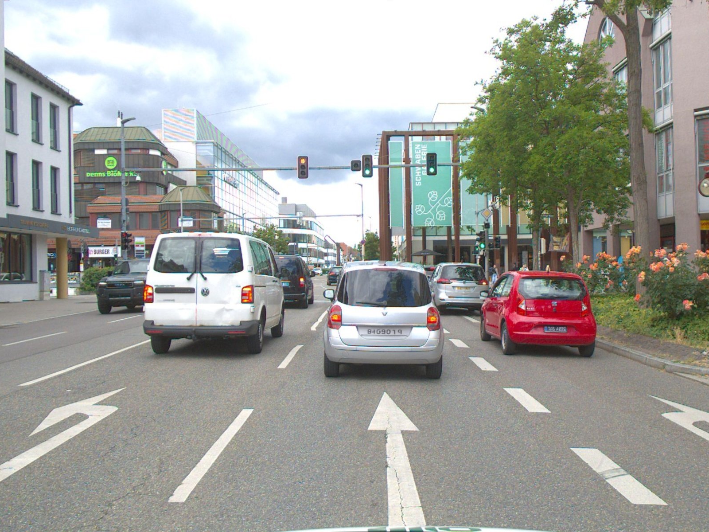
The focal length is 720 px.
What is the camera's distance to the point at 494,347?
538 inches

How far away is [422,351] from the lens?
363 inches

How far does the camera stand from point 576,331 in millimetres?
12060

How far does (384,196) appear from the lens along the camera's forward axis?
210 ft

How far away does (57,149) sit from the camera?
128ft

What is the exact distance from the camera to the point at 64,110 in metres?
39.5

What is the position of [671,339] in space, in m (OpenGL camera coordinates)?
(5.75, -1.27, -12.76)

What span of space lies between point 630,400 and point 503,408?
174 centimetres

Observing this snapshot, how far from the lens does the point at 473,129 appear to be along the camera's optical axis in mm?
26831

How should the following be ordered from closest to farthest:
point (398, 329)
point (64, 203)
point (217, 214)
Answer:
1. point (398, 329)
2. point (64, 203)
3. point (217, 214)

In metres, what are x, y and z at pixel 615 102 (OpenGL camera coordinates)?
(8.94, 5.33, -24.07)

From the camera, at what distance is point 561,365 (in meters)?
11.3

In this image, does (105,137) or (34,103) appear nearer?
(34,103)

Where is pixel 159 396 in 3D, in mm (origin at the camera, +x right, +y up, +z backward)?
(-2263, -1447, -8456)

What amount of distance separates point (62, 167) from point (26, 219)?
21.8 feet

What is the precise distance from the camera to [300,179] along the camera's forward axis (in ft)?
112

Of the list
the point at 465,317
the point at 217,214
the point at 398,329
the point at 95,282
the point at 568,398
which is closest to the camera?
the point at 568,398

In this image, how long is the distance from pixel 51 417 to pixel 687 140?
27.7m

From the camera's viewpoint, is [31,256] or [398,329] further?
[31,256]

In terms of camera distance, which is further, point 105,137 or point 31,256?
point 105,137

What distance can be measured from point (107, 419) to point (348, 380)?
10.9ft

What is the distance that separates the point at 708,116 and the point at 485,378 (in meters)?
23.2

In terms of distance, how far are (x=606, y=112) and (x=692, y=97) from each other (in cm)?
757
